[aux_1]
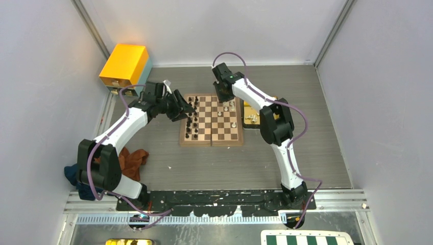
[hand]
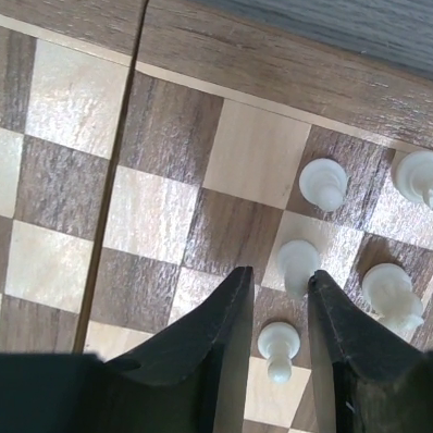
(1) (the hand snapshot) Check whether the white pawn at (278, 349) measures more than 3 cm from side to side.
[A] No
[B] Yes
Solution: A
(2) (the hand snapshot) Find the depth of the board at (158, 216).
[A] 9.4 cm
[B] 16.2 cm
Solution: B
